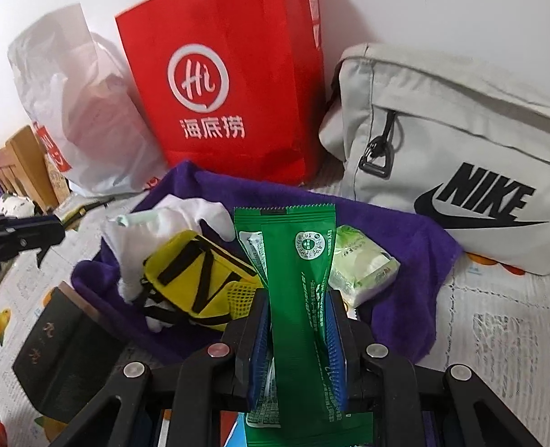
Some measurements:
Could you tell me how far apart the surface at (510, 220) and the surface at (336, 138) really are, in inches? 7.9 in
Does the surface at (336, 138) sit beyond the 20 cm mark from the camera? Yes
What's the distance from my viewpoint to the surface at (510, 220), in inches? 7.4 in
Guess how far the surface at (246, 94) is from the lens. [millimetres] 273 mm
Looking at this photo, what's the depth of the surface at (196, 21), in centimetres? 22.6 cm
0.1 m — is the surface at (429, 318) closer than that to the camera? No
